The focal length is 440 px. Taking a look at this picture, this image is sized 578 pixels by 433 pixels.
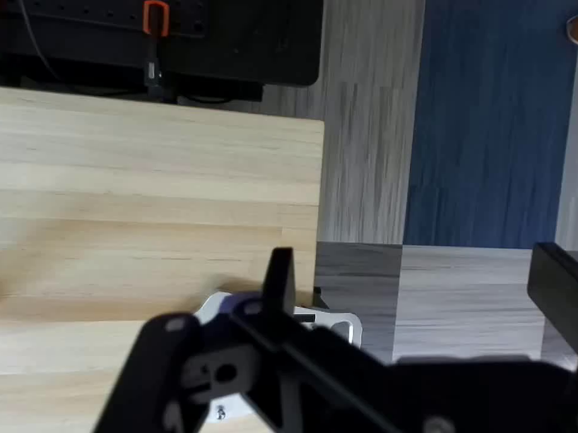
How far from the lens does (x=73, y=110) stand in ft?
1.871

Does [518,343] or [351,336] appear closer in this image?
[351,336]

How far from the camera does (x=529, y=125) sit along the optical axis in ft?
5.207

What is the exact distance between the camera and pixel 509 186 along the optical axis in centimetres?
160.6

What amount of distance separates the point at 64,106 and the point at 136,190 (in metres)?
0.129

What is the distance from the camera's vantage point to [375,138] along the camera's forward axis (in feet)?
4.895

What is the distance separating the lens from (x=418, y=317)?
1.598 m

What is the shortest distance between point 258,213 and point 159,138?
16.3 centimetres

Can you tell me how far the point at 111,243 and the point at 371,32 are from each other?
1185mm

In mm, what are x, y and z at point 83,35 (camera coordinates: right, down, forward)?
(-257, -229, 581)

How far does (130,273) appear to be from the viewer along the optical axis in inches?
23.85

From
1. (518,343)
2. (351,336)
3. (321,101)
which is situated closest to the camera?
(351,336)

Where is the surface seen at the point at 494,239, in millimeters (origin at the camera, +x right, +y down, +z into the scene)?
(782, 86, 1622)

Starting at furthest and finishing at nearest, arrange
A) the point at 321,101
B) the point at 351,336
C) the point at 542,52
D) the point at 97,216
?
the point at 542,52, the point at 321,101, the point at 351,336, the point at 97,216

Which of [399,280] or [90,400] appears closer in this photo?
[90,400]

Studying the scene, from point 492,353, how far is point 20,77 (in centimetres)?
172.2

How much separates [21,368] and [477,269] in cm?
146.6

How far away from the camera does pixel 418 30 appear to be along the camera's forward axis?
4.849ft

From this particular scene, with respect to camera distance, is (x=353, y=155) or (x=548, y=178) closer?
(x=353, y=155)

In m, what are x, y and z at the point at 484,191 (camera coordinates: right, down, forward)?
(0.730, -0.094, 1.592)

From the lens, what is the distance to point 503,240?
5.346ft

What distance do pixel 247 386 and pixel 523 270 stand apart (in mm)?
1811

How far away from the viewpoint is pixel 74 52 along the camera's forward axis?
22.91 inches
